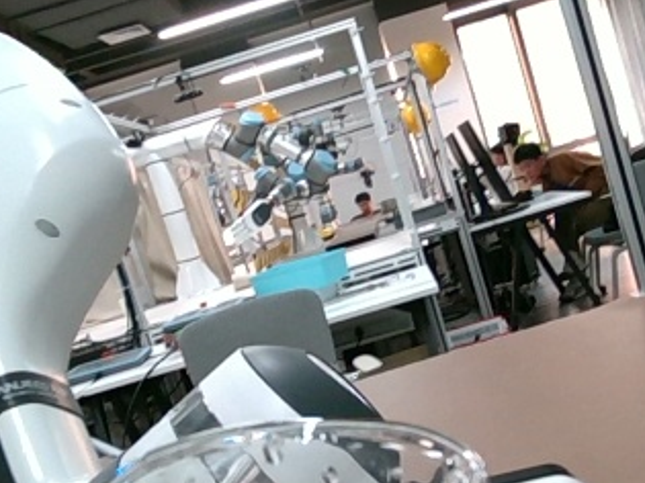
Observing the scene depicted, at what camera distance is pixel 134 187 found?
0.518 m

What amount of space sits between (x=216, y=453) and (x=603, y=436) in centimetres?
79.4

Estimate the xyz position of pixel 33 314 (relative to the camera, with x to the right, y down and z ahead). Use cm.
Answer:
(-16.0, 4.1, 45.3)

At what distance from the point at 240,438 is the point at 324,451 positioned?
0.55 inches

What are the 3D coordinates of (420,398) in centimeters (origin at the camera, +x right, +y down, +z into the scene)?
(15.3, 24.3, 120.8)

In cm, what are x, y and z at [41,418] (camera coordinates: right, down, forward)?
(-14.2, 9.0, 40.8)

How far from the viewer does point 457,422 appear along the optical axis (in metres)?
1.039

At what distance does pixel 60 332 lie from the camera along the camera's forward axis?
460 mm

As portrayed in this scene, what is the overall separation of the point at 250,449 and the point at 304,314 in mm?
2267

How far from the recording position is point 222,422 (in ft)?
0.822

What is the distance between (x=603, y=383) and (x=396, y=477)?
3.149 feet

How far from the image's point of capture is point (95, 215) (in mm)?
484

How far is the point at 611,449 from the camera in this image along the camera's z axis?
793 mm

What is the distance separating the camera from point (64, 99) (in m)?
0.513

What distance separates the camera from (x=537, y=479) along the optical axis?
9.33 inches

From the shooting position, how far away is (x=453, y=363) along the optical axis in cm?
136.4
